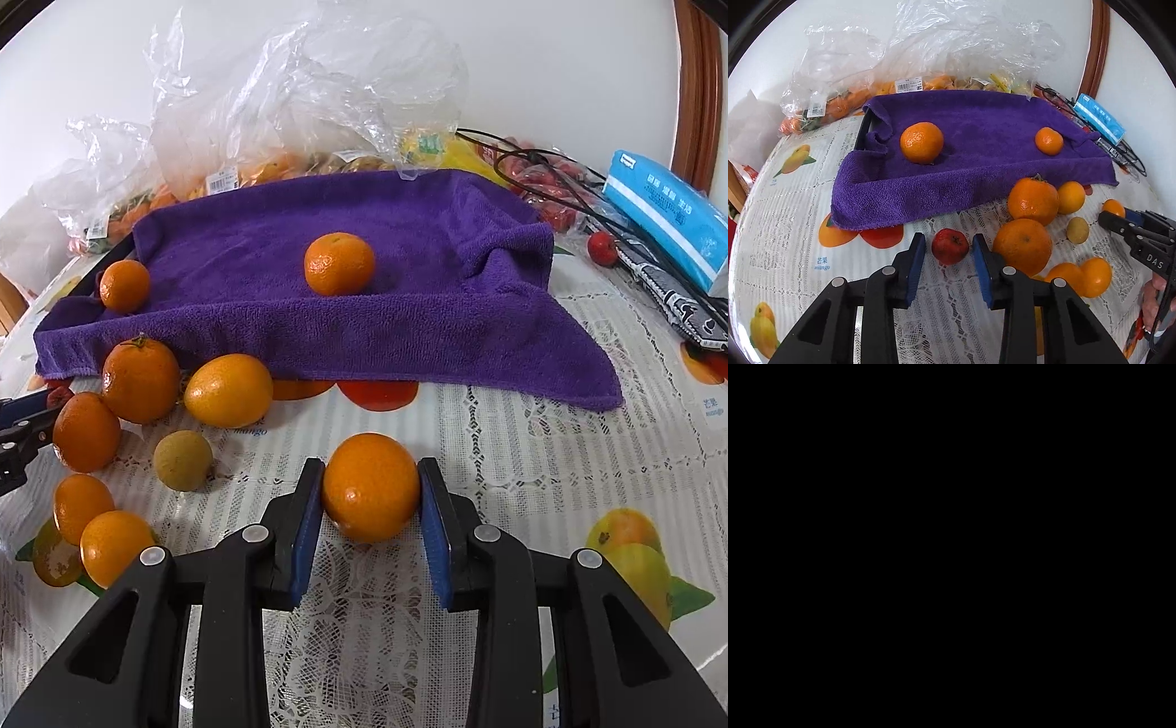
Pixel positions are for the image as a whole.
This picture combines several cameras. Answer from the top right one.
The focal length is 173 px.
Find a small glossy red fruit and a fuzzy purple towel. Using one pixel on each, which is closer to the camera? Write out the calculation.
Small glossy red fruit: pixel (950, 249), depth ≈ 10.5 cm
Fuzzy purple towel: pixel (980, 156), depth ≈ 18.7 cm
Depths: 10.5 < 18.7
Closer to the camera: small glossy red fruit
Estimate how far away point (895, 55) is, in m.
0.196
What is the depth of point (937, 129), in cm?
15.8
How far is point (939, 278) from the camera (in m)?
0.109
